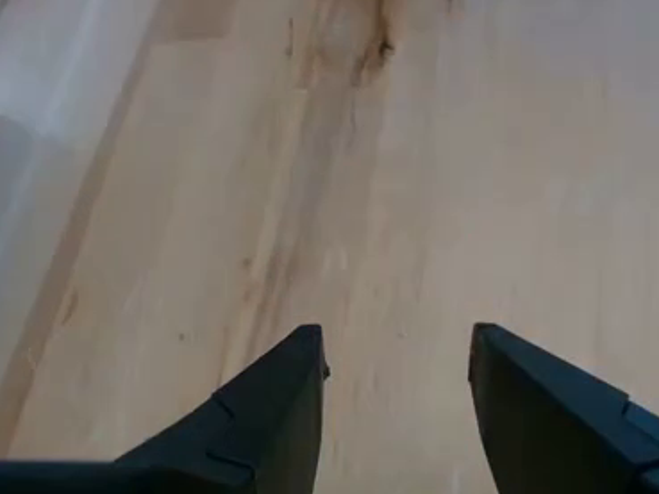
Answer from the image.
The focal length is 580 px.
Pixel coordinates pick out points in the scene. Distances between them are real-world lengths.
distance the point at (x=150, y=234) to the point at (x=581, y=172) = 182 millimeters
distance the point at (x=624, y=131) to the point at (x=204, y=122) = 183 millimeters
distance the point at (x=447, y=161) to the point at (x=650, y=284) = 88 millimeters
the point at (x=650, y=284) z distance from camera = 201 millimeters
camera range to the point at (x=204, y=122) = 278 millimeters
